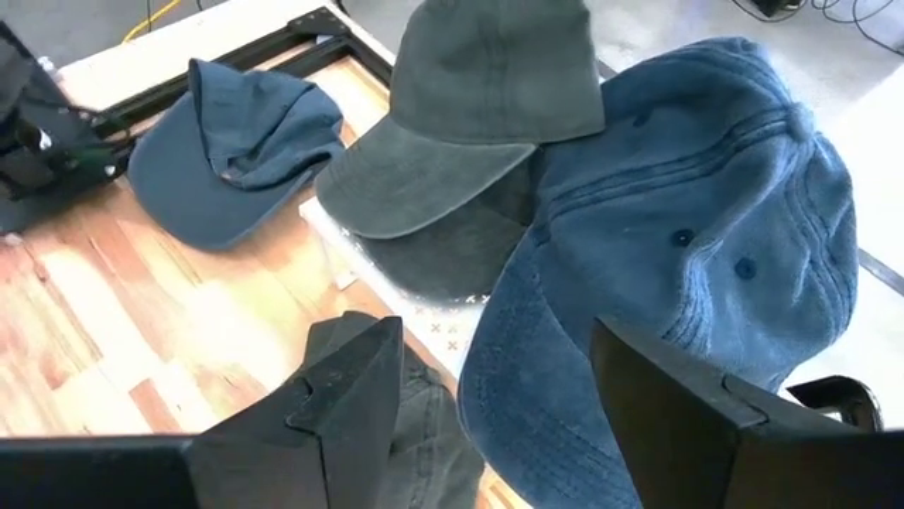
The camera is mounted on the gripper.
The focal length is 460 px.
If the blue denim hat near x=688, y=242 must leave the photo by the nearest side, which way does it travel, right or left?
right
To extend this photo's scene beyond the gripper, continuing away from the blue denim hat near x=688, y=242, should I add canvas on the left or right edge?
left
